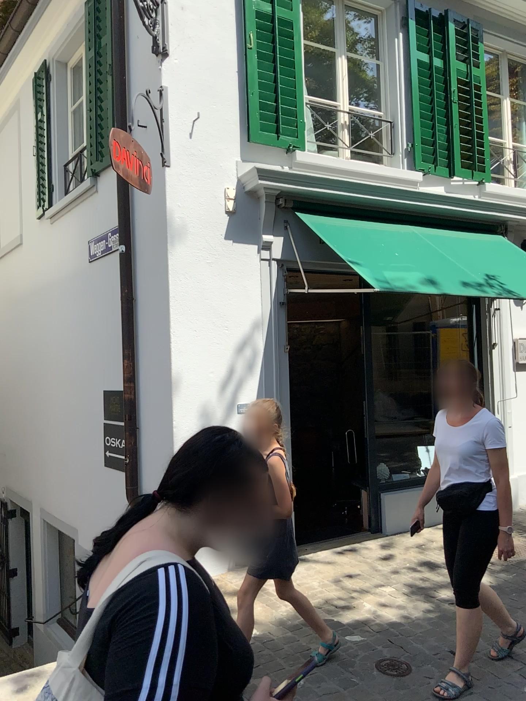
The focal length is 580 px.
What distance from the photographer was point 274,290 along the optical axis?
4.79 m

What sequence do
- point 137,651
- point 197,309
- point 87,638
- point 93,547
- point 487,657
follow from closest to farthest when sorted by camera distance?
point 137,651
point 87,638
point 93,547
point 487,657
point 197,309

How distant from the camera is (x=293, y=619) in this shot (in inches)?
139

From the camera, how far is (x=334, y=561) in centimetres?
464

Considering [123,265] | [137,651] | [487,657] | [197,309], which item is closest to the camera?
[137,651]

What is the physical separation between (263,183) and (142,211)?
39.2 inches

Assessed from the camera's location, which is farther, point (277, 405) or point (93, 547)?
point (277, 405)

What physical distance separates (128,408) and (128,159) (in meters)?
1.96

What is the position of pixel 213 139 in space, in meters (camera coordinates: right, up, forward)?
(-0.39, 1.64, 4.57)

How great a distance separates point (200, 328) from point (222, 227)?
83 centimetres

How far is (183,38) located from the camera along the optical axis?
4527mm

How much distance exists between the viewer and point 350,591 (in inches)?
157

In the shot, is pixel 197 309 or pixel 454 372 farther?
pixel 197 309

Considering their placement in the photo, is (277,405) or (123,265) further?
(123,265)

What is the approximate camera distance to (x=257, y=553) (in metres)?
2.95

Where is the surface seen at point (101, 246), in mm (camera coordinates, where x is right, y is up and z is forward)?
(-1382, 867, 4961)

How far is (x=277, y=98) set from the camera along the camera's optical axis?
4820 millimetres

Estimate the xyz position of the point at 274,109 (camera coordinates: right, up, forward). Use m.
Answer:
(0.08, 1.98, 4.83)

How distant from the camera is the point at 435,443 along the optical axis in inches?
124

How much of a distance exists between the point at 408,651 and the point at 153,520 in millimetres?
2591

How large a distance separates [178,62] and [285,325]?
2.22m

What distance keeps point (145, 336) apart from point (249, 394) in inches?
36.8

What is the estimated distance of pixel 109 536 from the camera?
120 cm
